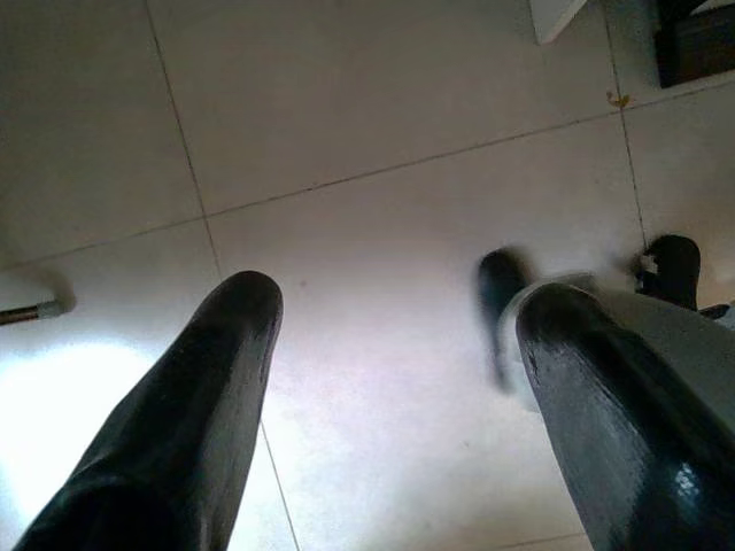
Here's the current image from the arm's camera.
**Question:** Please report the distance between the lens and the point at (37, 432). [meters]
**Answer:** 0.704

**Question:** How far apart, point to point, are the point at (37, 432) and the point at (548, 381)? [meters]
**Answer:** 0.850

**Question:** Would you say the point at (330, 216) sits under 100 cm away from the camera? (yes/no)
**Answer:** Yes

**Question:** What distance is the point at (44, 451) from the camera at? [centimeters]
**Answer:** 70.7

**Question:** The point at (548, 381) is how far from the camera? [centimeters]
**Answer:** 9.0

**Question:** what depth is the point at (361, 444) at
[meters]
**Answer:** 0.656

